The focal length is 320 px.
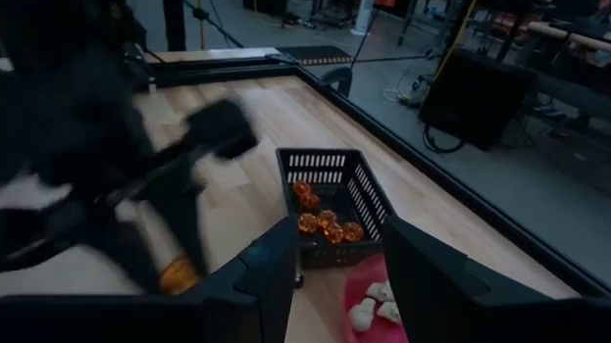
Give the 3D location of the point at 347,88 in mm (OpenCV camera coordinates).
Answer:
(95, -186, 716)

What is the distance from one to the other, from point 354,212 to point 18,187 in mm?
385

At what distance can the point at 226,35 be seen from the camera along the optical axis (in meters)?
3.037

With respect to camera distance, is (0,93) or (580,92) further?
(580,92)

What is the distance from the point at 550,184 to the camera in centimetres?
202.1

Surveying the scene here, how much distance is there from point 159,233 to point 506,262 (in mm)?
397

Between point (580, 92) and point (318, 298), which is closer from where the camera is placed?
point (318, 298)

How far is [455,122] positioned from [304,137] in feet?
6.846

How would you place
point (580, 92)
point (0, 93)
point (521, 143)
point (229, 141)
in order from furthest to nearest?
1. point (521, 143)
2. point (580, 92)
3. point (229, 141)
4. point (0, 93)

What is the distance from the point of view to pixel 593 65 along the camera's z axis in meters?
2.193

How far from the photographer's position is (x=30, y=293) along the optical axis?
26.5 cm

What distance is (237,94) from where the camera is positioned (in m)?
0.612

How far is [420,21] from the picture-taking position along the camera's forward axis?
4326 millimetres

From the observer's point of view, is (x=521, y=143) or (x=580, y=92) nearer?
(x=580, y=92)

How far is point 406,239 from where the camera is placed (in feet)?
0.275

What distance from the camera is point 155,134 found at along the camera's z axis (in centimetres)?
46.9

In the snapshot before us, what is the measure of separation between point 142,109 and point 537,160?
102.46 inches

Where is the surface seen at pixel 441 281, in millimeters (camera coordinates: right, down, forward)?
(29, 23, 66)

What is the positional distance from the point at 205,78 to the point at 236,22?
3.672m

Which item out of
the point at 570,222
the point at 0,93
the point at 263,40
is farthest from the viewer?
the point at 263,40

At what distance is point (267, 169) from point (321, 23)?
4463 mm

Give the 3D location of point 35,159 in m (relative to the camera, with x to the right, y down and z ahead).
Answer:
(-0.122, -0.006, 0.143)

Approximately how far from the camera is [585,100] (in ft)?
6.774
